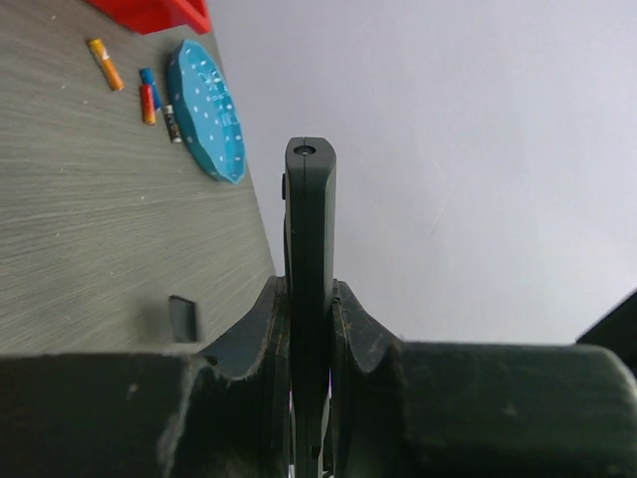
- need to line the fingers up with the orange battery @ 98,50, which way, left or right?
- Left
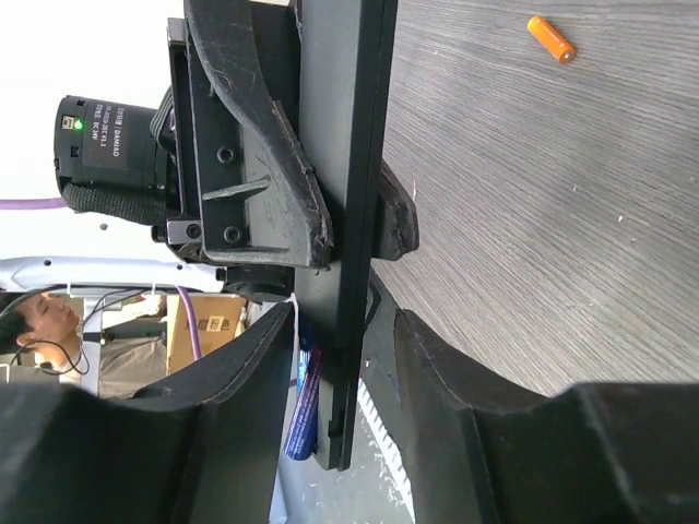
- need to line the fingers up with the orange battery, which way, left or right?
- Right
